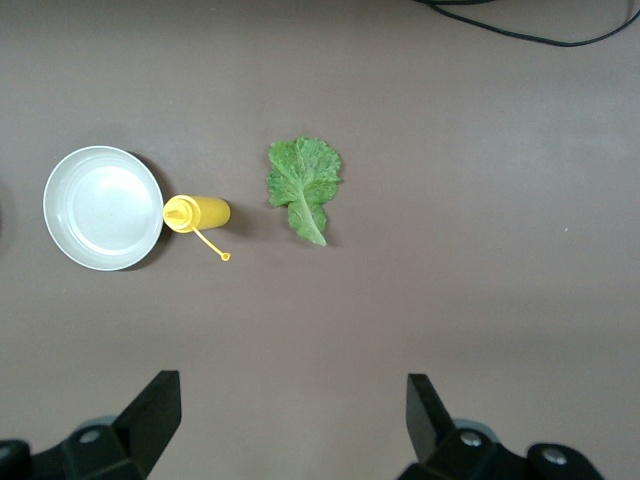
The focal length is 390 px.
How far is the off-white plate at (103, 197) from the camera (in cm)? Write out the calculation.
Actual size ≈ 19.9 cm
Edge pixels: (103, 146), (103, 270)
Apparent size = 270 - 146 = 124 px
Depth = focal length · actual size / apparent size = 390 · 19.9 / 124 = 62.6 cm
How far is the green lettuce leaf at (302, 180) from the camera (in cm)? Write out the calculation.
Actual size ≈ 14.7 cm
Edge pixels: (297, 232), (307, 138)
Apparent size = √((307 - 297)² + (232 - 138)²) = 95 px
Depth = focal length · actual size / apparent size = 390 · 14.7 / 95 = 60.3 cm
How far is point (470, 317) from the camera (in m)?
0.620
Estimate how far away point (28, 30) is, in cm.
61.7
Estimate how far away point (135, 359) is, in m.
0.661
